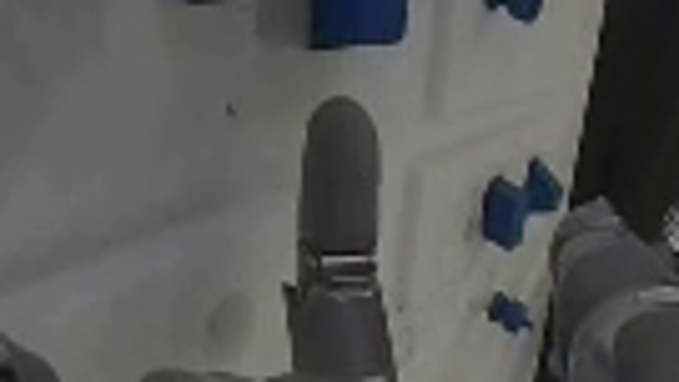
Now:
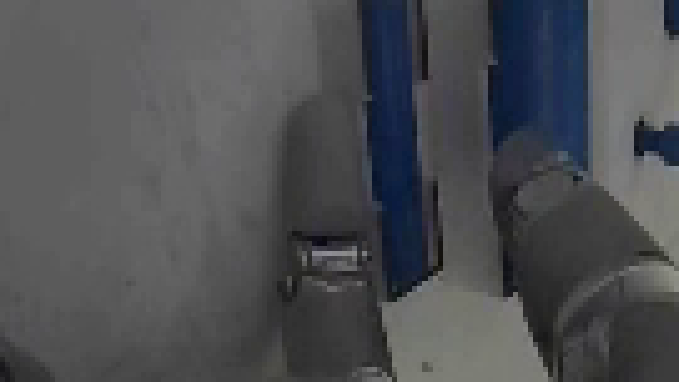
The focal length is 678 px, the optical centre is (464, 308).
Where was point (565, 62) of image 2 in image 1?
out of view
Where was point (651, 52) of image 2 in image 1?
out of view
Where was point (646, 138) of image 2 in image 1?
out of view
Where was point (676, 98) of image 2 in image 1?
out of view
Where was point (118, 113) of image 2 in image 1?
out of view
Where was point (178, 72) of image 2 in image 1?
out of view
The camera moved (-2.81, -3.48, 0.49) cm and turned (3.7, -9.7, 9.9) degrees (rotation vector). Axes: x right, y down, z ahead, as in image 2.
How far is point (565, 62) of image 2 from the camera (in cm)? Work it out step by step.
In image 1: out of view, so can't triangulate
Depth by eye ≈ 15.6 cm
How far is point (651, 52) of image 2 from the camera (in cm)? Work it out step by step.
In image 1: out of view, so can't triangulate
Depth by eye ≈ 24.8 cm
